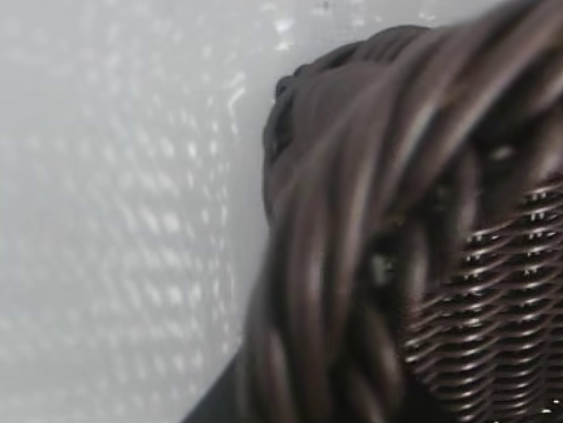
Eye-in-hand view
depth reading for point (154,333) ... 20.3 centimeters.
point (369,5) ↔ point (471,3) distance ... 3.4 centimeters.
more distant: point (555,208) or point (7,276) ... Point (555,208).
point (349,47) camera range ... 19.1 centimeters.
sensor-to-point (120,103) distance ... 17.8 centimeters.
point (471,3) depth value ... 20.1 centimeters.
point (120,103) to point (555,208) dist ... 13.7 centimeters.
